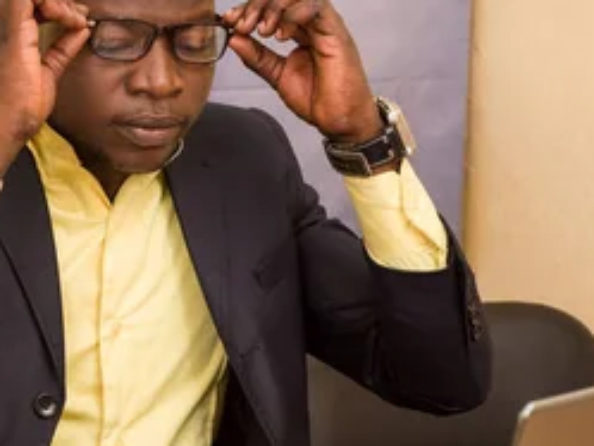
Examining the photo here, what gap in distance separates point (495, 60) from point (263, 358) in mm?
1255

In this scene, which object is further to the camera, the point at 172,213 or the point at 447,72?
the point at 447,72

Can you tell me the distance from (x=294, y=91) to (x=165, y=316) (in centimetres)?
26

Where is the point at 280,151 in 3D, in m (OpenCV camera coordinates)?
(-0.02, -0.08, 1.79)

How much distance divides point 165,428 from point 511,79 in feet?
4.26

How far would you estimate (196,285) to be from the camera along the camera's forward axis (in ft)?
5.48

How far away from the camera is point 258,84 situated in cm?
262

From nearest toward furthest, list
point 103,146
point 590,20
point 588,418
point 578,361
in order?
point 588,418 < point 103,146 < point 578,361 < point 590,20

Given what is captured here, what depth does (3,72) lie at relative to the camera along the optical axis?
1.43 meters

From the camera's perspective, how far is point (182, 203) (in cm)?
167

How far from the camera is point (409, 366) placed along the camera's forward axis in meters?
1.68

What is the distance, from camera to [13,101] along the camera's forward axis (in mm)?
1421

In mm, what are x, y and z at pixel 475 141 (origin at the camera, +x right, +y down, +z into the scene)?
(306, -139, 2829)

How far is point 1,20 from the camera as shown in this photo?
4.74ft

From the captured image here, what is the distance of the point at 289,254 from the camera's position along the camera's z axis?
5.63 ft

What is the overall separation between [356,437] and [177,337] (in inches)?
10.8

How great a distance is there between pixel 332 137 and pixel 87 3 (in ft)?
0.94

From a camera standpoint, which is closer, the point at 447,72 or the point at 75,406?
the point at 75,406

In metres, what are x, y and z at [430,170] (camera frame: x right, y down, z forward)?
(0.23, -0.09, 2.80)

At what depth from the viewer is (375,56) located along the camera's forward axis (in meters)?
2.75

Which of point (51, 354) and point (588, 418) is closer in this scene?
point (588, 418)

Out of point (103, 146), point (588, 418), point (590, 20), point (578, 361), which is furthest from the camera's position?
point (590, 20)

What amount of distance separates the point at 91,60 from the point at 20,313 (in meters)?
0.25
